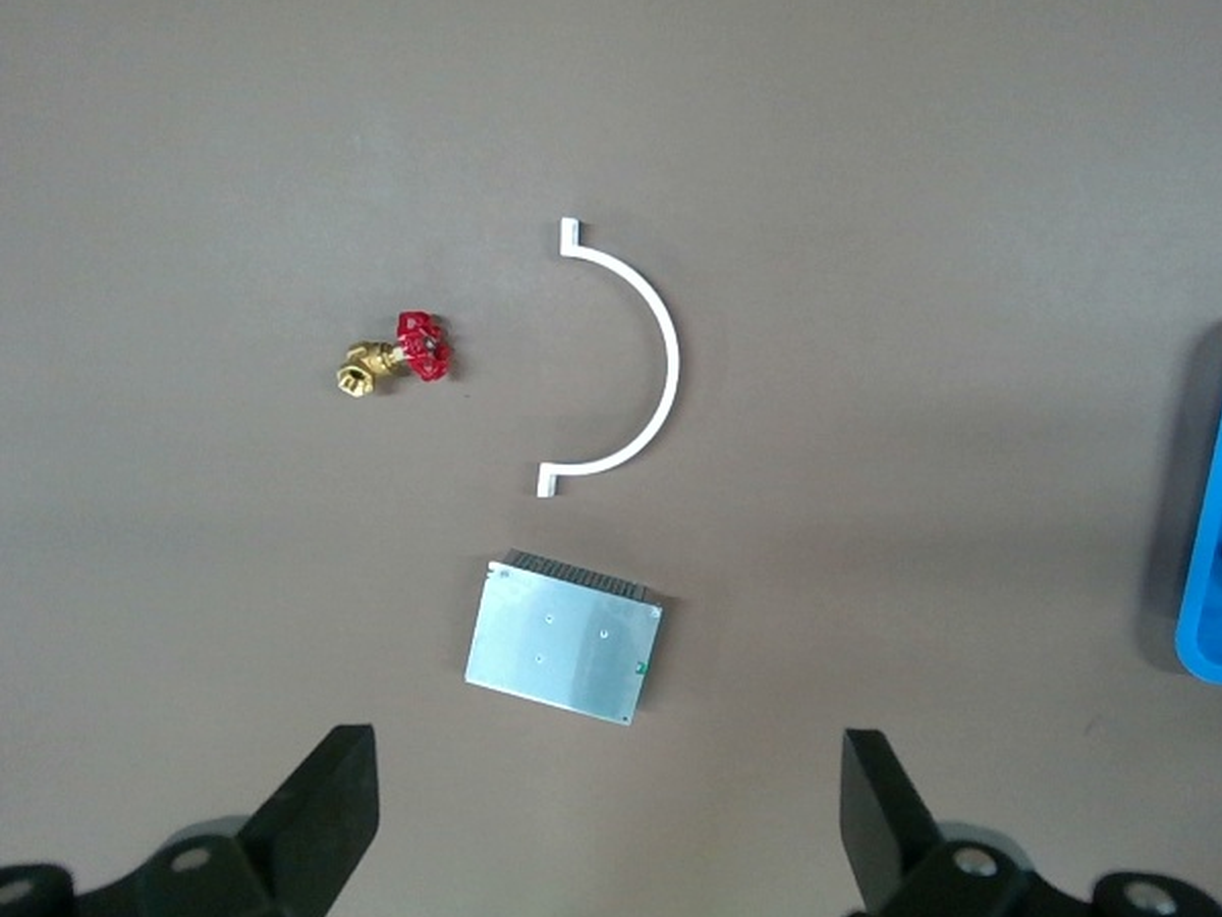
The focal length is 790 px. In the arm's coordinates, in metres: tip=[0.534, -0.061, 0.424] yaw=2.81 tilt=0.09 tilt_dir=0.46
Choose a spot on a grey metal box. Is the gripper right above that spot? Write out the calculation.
Grey metal box: pixel (563, 632)
Where the gripper would land: (681, 469)
Gap right in the picture: about -0.086 m
Gap up in the picture: about -0.114 m
Picture right, in the arm's axes = (cos(yaw), sin(yaw)) = (cos(2.81), sin(2.81)) = (-0.946, 0.326)
Picture up, in the arm's axes = (-sin(yaw), cos(yaw)) = (-0.326, -0.946)
Move = gap right * picture right + gap up * picture up = -0.086 * (-0.946, 0.326) + (-0.114) * (-0.326, -0.946) = (0.119, 0.080) m
Goal = tip + move = (0.534, -0.061) + (0.119, 0.080) = (0.653, 0.019) m
Distance to move = sqrt(0.119^2 + 0.080^2) = 0.143 m
Lined up (within 0.02 m)? 0.143 >= 0.02, so no
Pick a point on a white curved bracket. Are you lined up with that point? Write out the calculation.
White curved bracket: pixel (550, 469)
Where the gripper would land: (681, 469)
Gap right in the picture: about -0.092 m
Gap up in the picture: about 0.004 m
Picture right, in the arm's axes = (cos(yaw), sin(yaw)) = (cos(2.81), sin(2.81)) = (-0.946, 0.326)
Picture up, in the arm's axes = (-sin(yaw), cos(yaw)) = (-0.326, -0.946)
Move = gap right * picture right + gap up * picture up = -0.092 * (-0.946, 0.326) + 0.004 * (-0.326, -0.946) = (0.086, -0.034) m
Goal = tip + move = (0.534, -0.061) + (0.086, -0.034) = (0.620, -0.095) m
Distance to move = sqrt(0.086^2 + (-0.034)^2) = 0.092 m
Lined up (within 0.02 m)? 0.092 >= 0.02, so no
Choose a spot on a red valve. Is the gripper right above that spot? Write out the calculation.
Red valve: pixel (428, 351)
Where the gripper would land: (681, 469)
Gap right in the picture: about -0.172 m
Gap up in the picture: about 0.090 m
Picture right, in the arm's axes = (cos(yaw), sin(yaw)) = (cos(2.81), sin(2.81)) = (-0.946, 0.326)
Picture up, in the arm's axes = (-sin(yaw), cos(yaw)) = (-0.326, -0.946)
Move = gap right * picture right + gap up * picture up = -0.172 * (-0.946, 0.326) + 0.090 * (-0.326, -0.946) = (0.133, -0.141) m
Goal = tip + move = (0.534, -0.061) + (0.133, -0.141) = (0.667, -0.202) m
Distance to move = sqrt(0.133^2 + (-0.141)^2) = 0.194 m
Lined up (within 0.02 m)? 0.194 >= 0.02, so no
